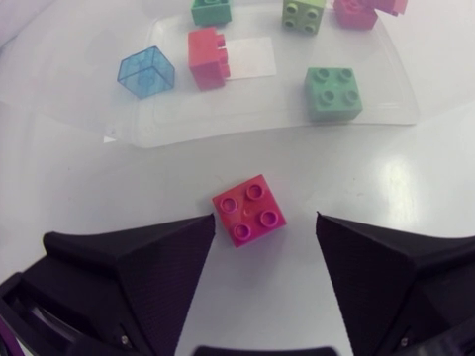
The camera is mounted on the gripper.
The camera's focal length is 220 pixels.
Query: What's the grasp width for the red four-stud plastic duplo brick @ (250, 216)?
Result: About 3.1 cm, judging by the image.
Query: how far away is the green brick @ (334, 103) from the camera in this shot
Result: 13.7 cm from the camera.
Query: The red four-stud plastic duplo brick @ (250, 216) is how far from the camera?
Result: It's about 11.9 cm away.
